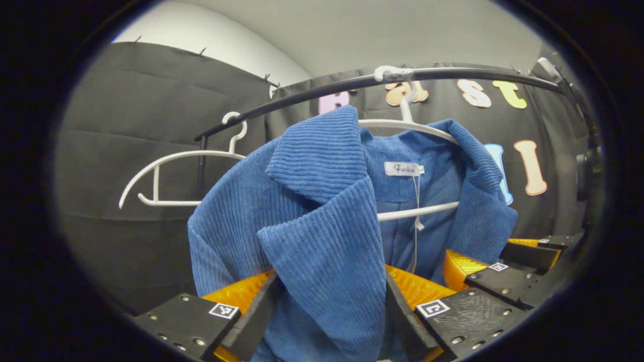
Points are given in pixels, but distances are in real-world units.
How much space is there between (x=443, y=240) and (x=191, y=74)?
4.388 ft

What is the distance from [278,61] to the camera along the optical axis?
177.4 centimetres

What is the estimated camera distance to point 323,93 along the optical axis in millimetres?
233

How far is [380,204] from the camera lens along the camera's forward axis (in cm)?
17.2

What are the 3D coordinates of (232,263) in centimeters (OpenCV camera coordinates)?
(-6.8, 7.2, 11.5)

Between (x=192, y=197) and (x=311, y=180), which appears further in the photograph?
(x=192, y=197)

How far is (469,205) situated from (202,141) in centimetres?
55.6

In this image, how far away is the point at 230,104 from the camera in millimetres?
965

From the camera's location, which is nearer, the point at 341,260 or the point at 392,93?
the point at 341,260

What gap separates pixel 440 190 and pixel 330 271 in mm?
165

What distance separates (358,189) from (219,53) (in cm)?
183.4

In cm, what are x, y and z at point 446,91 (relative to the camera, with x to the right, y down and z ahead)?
(66.6, -53.5, 70.6)

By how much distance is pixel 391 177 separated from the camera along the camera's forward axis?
7.06 inches

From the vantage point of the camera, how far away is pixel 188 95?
716mm

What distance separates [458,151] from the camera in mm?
182

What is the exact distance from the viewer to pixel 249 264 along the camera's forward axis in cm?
11.3

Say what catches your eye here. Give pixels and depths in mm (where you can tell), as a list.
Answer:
- blue jacket (323, 236): 102 mm
- black rail (473, 73)
- empty hanger (185, 175)
- white hanger (411, 125)
